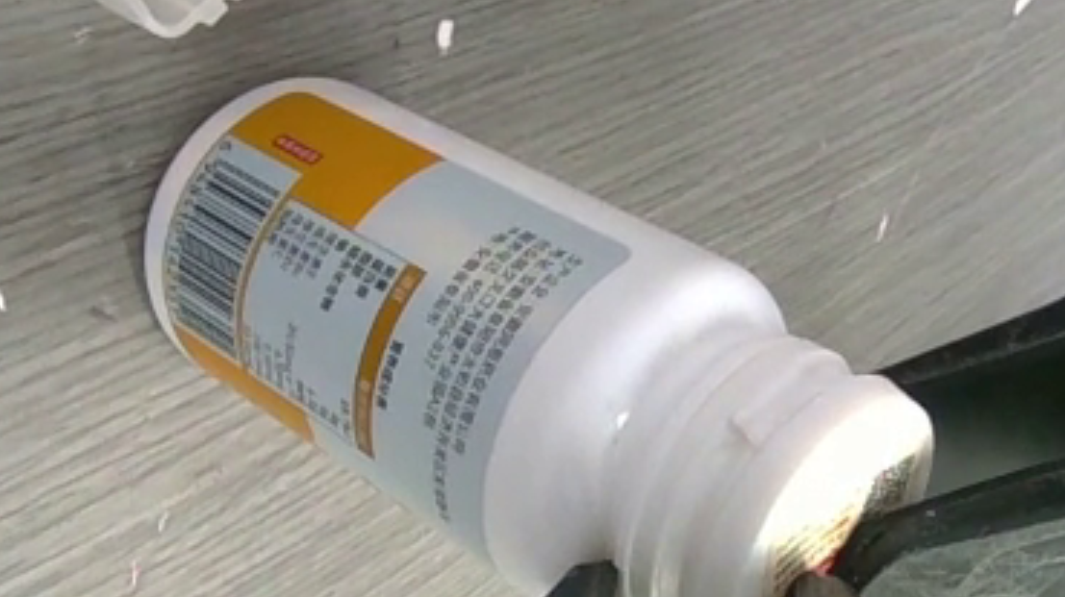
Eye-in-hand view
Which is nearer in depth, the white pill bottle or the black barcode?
The white pill bottle
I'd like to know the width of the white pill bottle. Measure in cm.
4.4 cm
